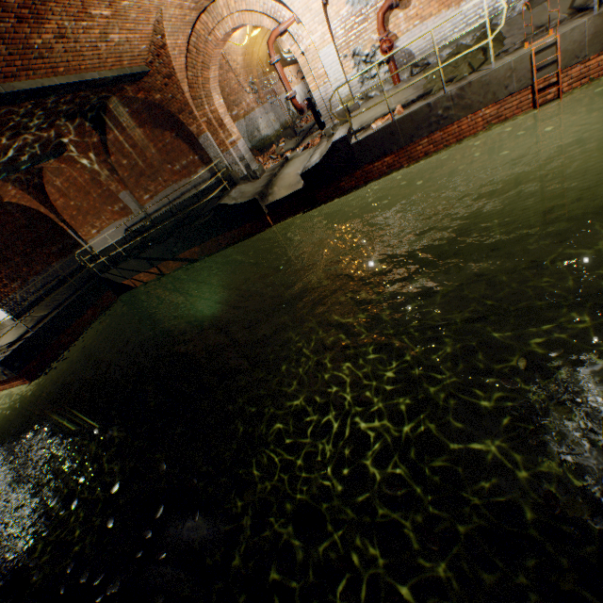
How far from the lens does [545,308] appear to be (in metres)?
7.57

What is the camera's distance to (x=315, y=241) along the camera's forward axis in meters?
10.7

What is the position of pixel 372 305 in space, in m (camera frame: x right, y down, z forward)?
(2.45, 0.15, 10.38)

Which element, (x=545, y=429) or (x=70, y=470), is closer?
(x=545, y=429)

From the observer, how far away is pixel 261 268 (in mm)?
11750

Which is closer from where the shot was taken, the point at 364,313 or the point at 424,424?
the point at 424,424

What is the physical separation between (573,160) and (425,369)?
252 inches

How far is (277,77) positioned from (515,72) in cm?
1589

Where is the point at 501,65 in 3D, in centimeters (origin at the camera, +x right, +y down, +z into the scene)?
(439, -518, 662)

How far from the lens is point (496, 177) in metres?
8.10

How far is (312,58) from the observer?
895cm

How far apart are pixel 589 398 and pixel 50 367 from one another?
14.5 meters

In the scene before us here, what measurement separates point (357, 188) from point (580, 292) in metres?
6.21

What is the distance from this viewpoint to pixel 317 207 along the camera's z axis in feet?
31.2

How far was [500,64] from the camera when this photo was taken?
6.64 m

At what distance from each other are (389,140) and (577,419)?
24.6 feet

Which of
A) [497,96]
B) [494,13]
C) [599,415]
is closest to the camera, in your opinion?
[599,415]

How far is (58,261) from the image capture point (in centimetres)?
1458

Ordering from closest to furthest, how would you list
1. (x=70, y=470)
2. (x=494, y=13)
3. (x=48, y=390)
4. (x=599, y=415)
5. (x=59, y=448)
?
(x=599, y=415) < (x=494, y=13) < (x=48, y=390) < (x=70, y=470) < (x=59, y=448)

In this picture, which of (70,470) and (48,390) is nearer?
(48,390)

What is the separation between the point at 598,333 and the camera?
21.9 ft

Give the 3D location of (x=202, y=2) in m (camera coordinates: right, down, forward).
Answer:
(-2.76, -8.29, 8.36)

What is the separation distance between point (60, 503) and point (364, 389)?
479 inches
